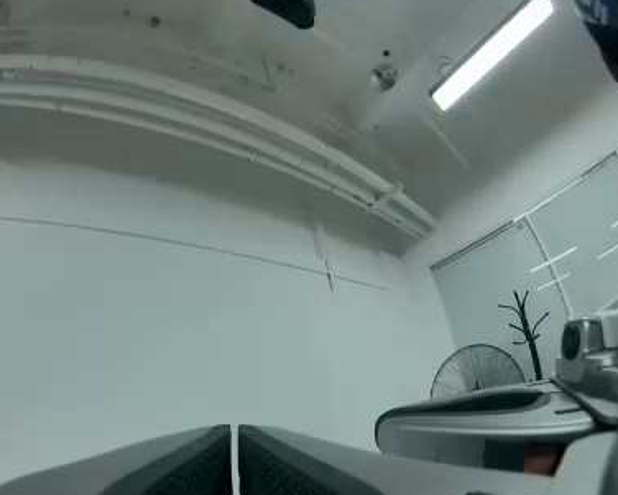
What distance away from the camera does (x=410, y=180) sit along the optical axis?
3221 mm

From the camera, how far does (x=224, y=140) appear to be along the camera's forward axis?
1.57 m

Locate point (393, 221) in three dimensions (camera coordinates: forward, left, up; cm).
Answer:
(263.7, -85.7, 27.7)

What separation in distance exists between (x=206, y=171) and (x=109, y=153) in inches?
29.08

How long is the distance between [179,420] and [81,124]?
2.22 metres

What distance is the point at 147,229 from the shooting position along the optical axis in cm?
124.8

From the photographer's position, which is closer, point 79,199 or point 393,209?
point 79,199

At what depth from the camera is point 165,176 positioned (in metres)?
1.57

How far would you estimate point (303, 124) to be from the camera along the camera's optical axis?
8.048 feet

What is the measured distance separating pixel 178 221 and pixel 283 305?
2.832 feet

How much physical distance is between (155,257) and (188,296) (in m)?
0.30

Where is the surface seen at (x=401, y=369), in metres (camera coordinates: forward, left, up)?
(2.029, -0.855, -1.003)

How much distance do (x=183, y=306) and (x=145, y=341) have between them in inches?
10.75

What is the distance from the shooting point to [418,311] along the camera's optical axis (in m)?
2.72

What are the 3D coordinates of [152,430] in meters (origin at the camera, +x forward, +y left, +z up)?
(0.706, 0.621, -0.754)

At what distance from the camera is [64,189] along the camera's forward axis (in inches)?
40.72

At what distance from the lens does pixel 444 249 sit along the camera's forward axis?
9.071ft

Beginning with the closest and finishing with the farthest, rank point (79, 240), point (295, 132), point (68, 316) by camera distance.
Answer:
point (68, 316) → point (79, 240) → point (295, 132)

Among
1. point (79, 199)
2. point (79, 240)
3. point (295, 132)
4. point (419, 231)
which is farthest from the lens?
point (419, 231)

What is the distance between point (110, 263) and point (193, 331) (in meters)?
0.56

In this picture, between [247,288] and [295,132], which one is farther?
[295,132]

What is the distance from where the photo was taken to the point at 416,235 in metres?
2.92

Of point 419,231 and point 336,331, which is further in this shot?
point 419,231
